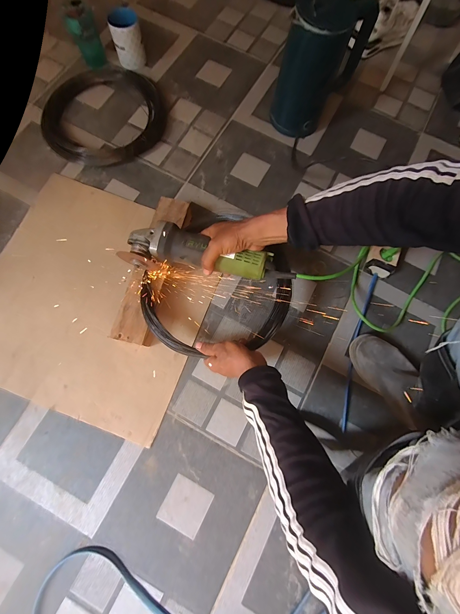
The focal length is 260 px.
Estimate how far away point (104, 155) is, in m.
0.679
